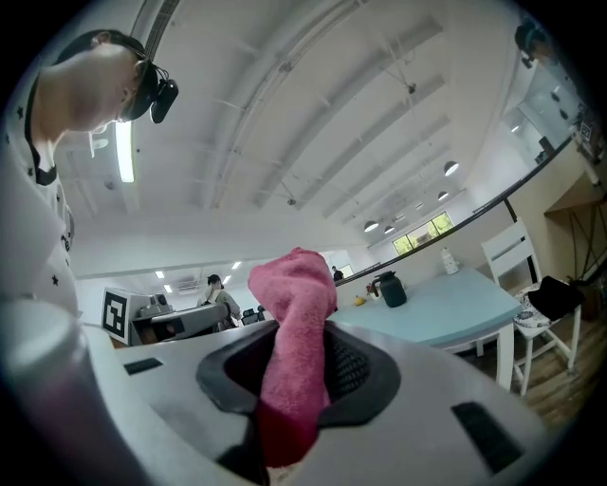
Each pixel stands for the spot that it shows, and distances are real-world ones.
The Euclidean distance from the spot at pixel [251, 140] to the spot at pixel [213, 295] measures 2.49 m.
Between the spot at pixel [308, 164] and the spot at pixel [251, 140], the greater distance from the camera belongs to the spot at pixel [308, 164].
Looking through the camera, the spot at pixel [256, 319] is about 3.22 m away.
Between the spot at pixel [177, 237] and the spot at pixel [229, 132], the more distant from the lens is the spot at pixel [177, 237].
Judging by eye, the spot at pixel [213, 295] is 1.36 m from the camera.
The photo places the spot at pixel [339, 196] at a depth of 4.90 m.
